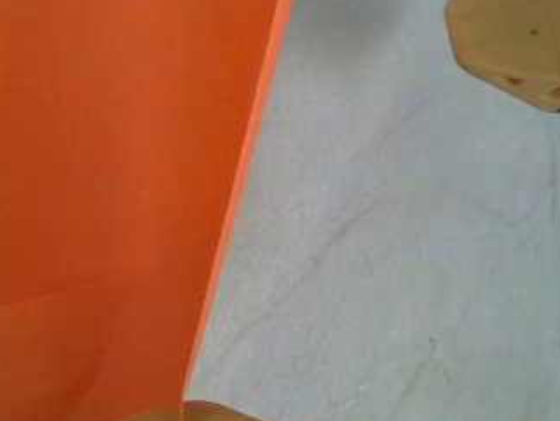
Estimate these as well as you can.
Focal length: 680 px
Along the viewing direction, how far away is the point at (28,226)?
Somewhere near 4.3 inches.
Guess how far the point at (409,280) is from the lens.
Close to 7.7 inches.
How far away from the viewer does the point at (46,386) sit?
Somewhere near 4.1 inches.
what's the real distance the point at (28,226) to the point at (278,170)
2.7 inches or so.
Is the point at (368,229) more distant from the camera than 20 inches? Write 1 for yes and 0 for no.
0
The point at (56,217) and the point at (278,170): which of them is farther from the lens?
The point at (278,170) is farther.
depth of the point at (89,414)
4.3 inches, roughly.
